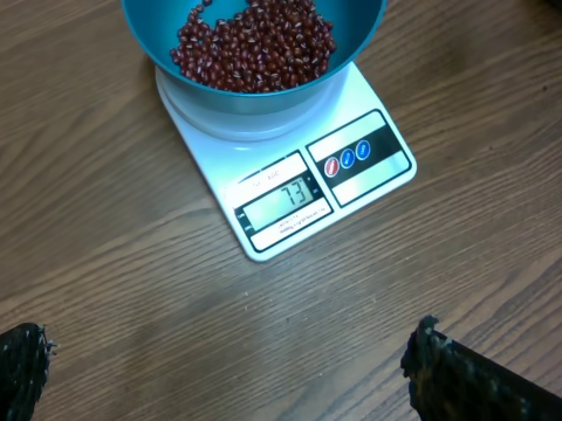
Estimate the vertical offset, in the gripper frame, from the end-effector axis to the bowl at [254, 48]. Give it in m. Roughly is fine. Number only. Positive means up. 0.06
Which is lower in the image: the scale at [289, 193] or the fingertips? The fingertips
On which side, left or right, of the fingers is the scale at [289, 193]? right
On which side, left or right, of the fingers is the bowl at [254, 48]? right
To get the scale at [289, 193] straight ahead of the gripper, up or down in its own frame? down
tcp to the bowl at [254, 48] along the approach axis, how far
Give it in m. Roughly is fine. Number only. 0.24
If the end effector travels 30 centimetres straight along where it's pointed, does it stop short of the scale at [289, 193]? No
